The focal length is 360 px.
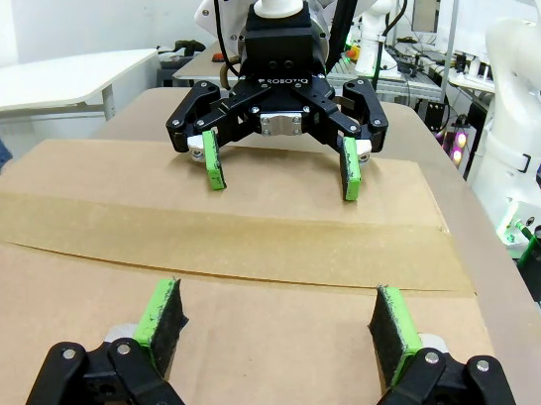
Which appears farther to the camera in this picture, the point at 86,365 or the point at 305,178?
the point at 305,178

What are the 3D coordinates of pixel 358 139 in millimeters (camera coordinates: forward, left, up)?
(232, -58, 42)

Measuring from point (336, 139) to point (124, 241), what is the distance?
155 millimetres

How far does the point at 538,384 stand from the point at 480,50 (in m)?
1.69

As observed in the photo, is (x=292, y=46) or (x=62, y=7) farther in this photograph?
(x=62, y=7)

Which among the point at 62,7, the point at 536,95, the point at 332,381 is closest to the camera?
the point at 332,381

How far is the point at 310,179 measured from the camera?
9.69 inches

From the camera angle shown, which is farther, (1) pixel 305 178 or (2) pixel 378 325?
(1) pixel 305 178

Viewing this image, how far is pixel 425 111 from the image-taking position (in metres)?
1.61

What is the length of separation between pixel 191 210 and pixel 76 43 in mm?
2174

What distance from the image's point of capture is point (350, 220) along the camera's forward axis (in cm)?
21.0

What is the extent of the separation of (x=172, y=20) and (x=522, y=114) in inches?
119.09

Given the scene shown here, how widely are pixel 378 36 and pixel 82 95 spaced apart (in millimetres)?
1226

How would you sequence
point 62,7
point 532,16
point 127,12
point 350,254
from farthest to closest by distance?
point 127,12
point 62,7
point 532,16
point 350,254

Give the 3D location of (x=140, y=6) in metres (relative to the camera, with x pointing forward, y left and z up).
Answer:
(2.514, 1.057, 1.617)

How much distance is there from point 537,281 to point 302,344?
1.728ft

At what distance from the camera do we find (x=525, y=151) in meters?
0.49

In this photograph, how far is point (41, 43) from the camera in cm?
148.3

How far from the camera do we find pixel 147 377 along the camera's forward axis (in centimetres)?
8.2

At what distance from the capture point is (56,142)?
281 millimetres

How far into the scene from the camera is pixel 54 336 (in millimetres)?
127

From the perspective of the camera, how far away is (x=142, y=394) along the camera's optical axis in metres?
0.07

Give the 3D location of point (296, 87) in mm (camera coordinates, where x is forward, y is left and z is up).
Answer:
(263, -20, 87)
